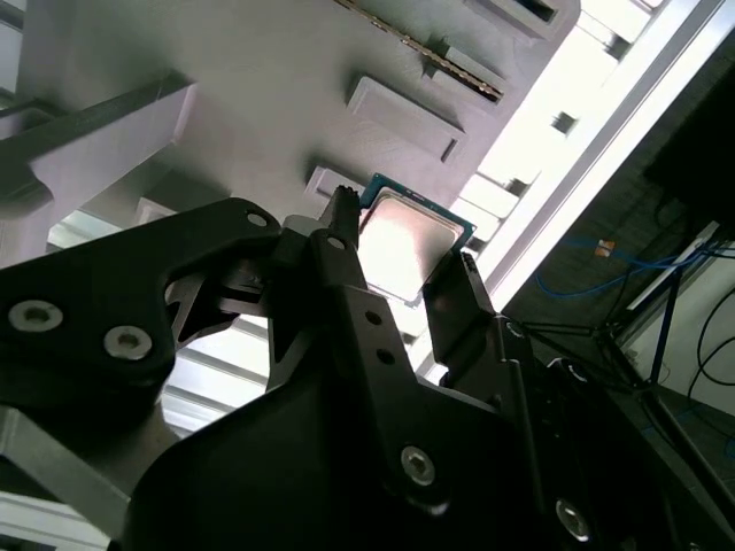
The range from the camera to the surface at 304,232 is 12 cm.
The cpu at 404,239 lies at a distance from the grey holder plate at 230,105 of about 13 cm.
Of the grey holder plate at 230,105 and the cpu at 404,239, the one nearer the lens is the cpu.
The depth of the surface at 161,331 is 7 cm.
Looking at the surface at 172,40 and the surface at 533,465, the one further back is the surface at 172,40.
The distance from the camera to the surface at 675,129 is 106 cm.
